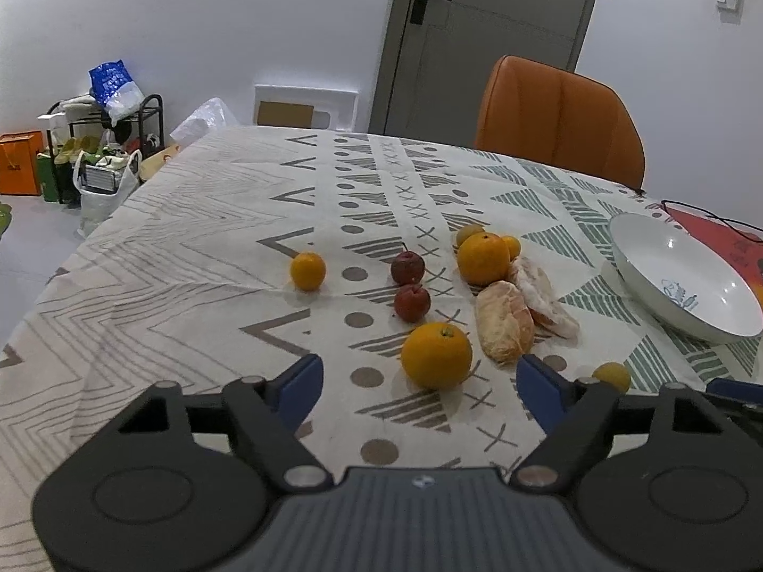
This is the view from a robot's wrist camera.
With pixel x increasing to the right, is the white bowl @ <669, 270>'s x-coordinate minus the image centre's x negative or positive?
positive

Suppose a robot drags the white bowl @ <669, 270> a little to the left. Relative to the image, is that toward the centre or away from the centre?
toward the centre

